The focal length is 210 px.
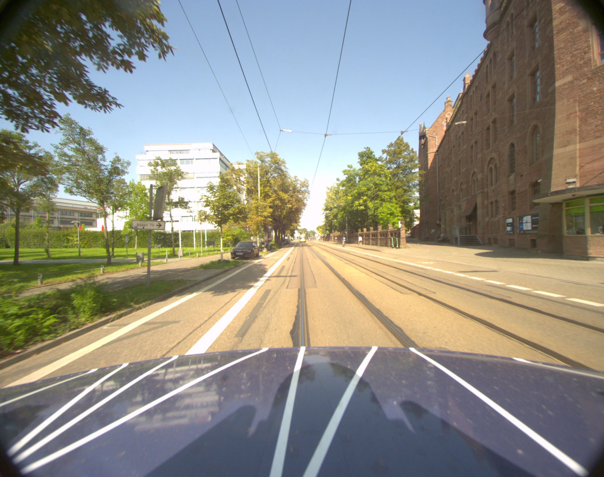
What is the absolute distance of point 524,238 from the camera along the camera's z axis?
15513mm

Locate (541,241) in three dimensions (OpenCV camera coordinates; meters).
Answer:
(14.49, 0.06, 12.88)

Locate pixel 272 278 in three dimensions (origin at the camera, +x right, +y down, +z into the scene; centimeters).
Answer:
(-134, 162, 915)

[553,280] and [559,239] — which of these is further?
[559,239]

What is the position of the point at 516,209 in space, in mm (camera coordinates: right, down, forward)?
(16584, -2458, 16505)

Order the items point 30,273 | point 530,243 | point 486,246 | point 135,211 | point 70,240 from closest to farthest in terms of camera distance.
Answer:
point 30,273, point 530,243, point 486,246, point 135,211, point 70,240

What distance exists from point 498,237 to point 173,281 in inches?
1032

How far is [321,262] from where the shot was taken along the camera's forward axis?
14.2m

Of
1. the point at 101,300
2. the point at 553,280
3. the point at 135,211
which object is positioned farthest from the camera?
the point at 135,211

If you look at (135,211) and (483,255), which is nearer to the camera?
(483,255)

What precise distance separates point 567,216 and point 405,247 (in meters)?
12.7

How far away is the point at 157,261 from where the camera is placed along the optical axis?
54.3ft

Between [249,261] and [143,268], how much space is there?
664 cm

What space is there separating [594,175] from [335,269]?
1444 centimetres

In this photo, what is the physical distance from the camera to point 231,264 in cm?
1343

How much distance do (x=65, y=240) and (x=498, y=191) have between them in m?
65.7

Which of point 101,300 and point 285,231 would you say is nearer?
point 101,300

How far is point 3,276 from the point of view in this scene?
32.6 ft

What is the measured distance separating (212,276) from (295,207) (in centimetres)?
2483

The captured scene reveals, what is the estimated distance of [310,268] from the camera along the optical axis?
462 inches

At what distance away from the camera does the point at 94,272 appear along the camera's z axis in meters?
10.9

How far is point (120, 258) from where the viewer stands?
1919cm

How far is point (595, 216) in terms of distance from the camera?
9.01 metres
